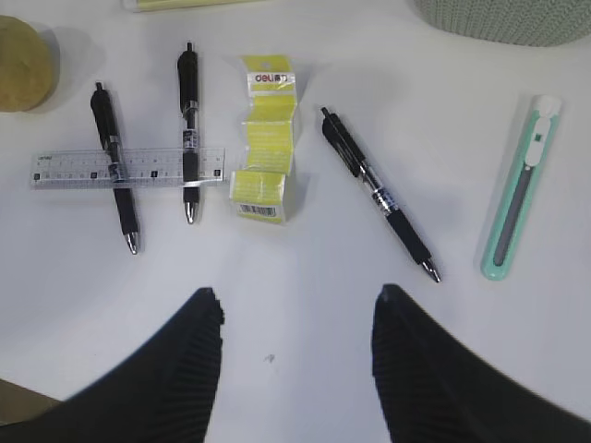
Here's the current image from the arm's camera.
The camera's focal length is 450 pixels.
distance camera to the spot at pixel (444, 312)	12 inches.
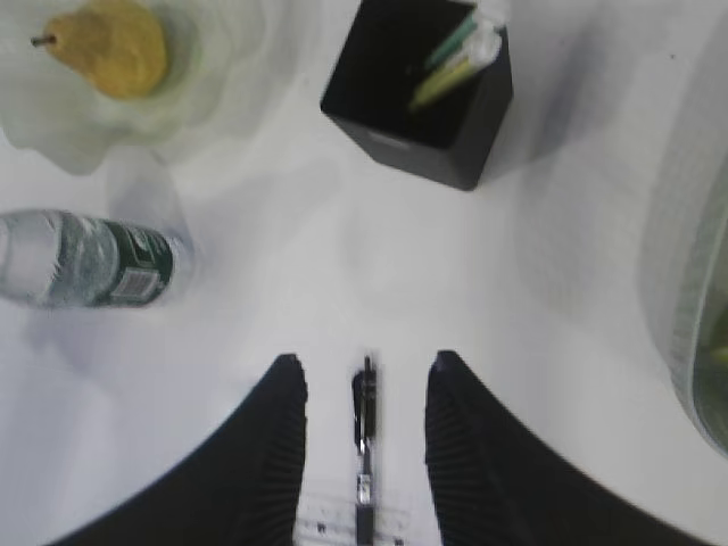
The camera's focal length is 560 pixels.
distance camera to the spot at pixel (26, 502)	17 inches.
